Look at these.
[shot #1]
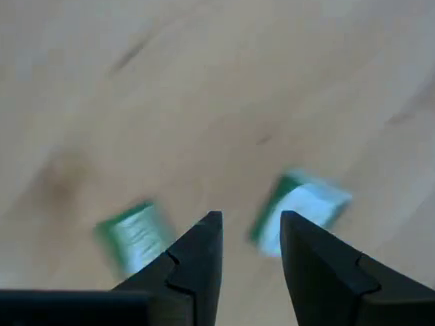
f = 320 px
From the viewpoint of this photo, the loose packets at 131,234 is 20 cm away.
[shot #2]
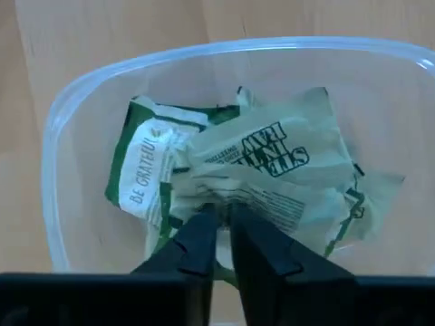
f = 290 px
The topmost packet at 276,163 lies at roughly 11 cm from the camera.
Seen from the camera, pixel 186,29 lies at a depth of 15 cm.
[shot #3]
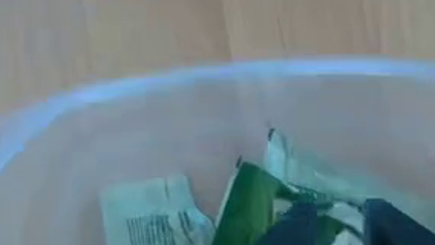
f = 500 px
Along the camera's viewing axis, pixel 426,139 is 16 cm out.
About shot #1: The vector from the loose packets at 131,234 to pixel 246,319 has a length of 9 cm.
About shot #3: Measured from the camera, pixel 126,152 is 17 cm away.
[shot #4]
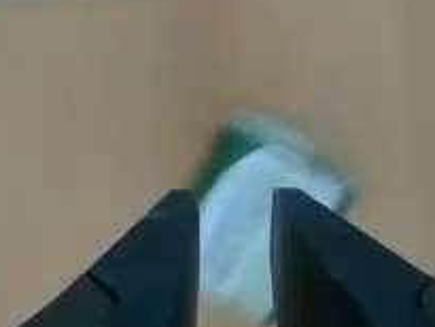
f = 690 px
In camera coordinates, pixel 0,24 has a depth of 18 cm.
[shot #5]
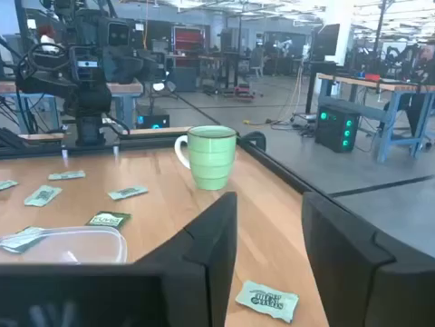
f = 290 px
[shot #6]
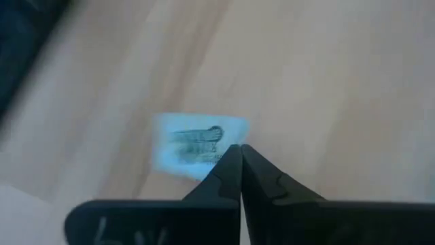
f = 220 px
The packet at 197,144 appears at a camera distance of 13 cm.
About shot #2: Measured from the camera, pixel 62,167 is 15 cm away.
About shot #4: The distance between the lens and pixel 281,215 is 10 cm.
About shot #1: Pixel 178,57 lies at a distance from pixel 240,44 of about 4 cm.
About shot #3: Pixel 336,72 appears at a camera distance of 17 cm.
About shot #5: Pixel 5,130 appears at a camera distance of 68 cm.
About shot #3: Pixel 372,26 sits 17 cm from the camera.
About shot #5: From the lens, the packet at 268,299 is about 30 cm away.
